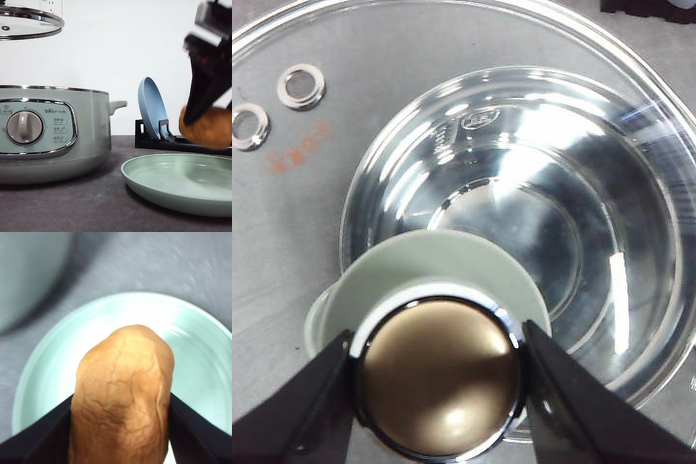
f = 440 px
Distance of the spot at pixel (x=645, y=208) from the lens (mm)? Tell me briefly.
Estimated at 337 millimetres.
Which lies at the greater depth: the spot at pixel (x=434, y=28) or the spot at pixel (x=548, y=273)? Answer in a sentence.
The farther one is the spot at pixel (x=434, y=28).
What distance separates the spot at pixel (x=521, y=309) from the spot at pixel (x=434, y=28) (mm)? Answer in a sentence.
I get 408 millimetres.
